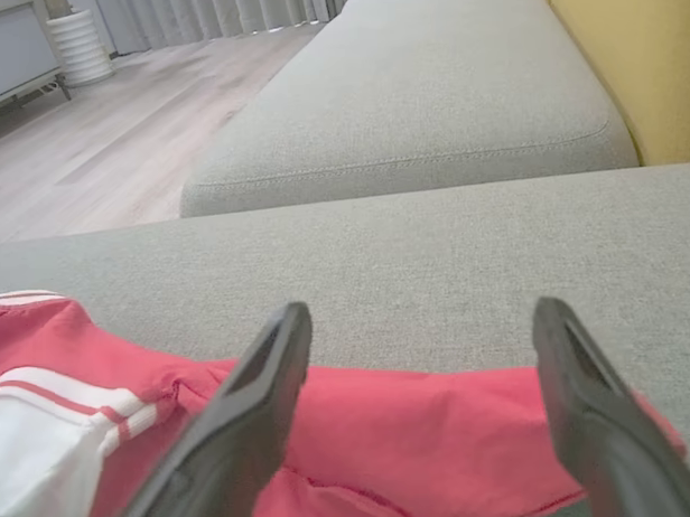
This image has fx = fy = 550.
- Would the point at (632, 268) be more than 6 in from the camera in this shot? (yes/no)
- Yes
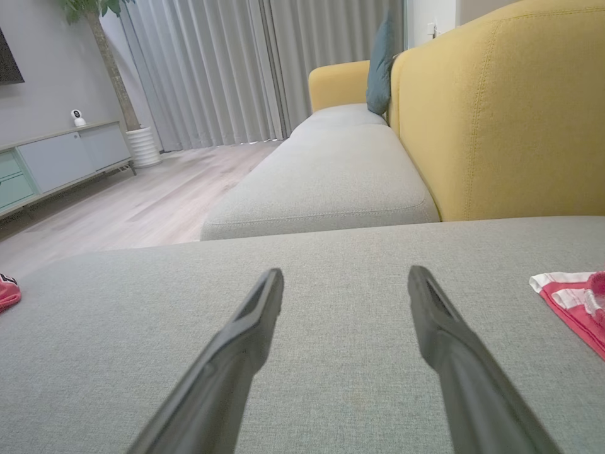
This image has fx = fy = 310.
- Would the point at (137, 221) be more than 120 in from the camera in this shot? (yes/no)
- No
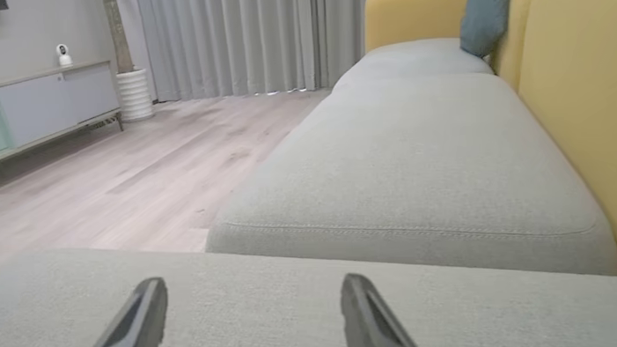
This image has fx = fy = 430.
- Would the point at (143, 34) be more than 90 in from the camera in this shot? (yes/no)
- Yes
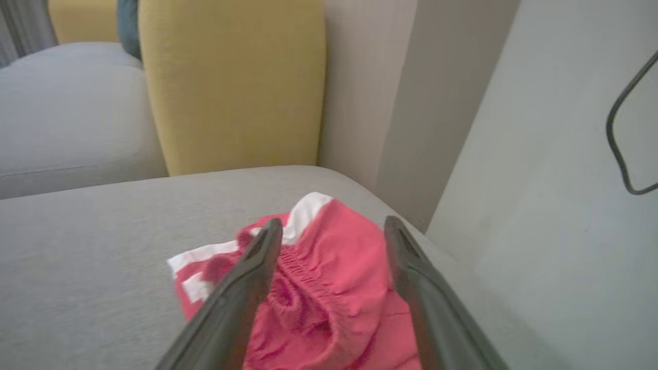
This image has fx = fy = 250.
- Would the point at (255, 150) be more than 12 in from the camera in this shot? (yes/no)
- Yes
